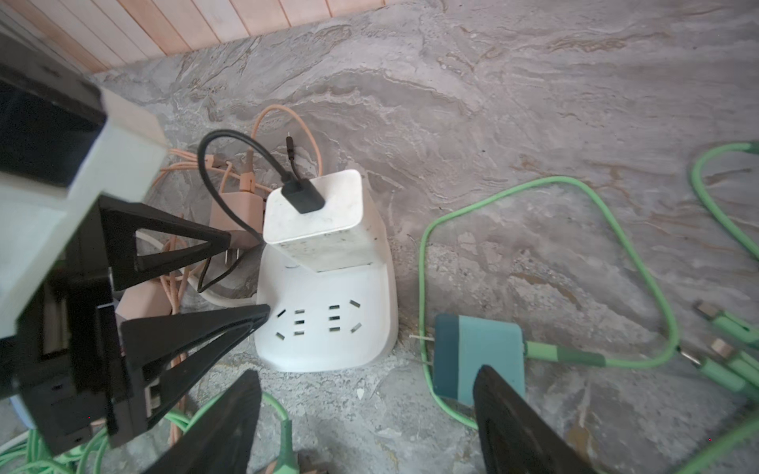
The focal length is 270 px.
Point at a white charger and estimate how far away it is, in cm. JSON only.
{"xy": [328, 275], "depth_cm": 18.0}
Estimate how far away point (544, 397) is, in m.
0.148
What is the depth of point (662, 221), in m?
0.159
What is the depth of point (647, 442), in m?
0.130
